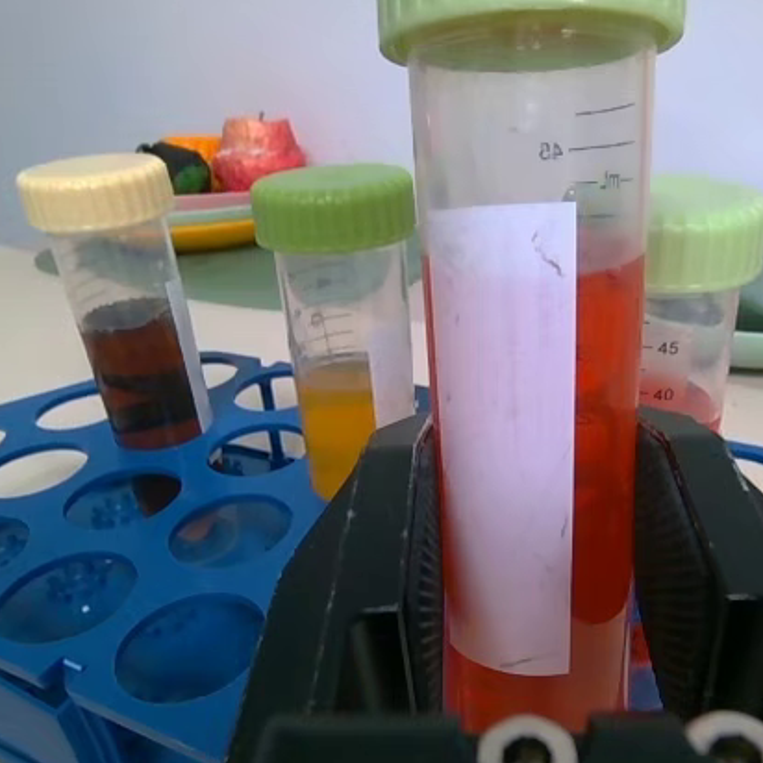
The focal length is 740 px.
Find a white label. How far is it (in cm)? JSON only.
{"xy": [502, 262], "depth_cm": 7.7}
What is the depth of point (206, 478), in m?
0.18
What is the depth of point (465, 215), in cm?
7.7
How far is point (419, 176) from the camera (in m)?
0.08
